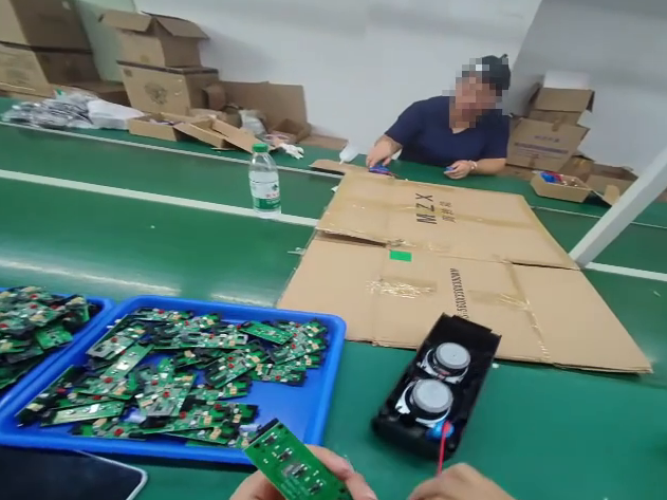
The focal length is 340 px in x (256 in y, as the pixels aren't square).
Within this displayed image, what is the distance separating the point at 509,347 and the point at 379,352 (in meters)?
0.215

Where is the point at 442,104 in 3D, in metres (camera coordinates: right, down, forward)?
(0.451, -0.793, 1.361)

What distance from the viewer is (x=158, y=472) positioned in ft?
1.206

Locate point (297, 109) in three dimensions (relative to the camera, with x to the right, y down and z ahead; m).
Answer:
(-0.290, -1.654, 3.149)

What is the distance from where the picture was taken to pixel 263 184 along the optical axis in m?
0.806

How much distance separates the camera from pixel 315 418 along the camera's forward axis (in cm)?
40.4

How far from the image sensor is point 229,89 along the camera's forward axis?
307.8 cm

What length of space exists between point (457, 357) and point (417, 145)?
4.612 feet

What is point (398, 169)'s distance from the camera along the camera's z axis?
5.067ft

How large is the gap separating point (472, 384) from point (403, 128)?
146.8 centimetres

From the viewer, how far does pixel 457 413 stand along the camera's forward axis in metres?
0.387

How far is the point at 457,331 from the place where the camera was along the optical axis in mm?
463

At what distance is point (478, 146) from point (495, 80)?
0.315 m

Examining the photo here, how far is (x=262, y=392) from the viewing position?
443 millimetres

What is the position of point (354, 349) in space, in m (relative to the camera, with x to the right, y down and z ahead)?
(0.034, 0.205, 0.511)

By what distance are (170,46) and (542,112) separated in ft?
9.536

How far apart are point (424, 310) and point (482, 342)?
150 mm

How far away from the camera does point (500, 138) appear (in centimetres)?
136.4
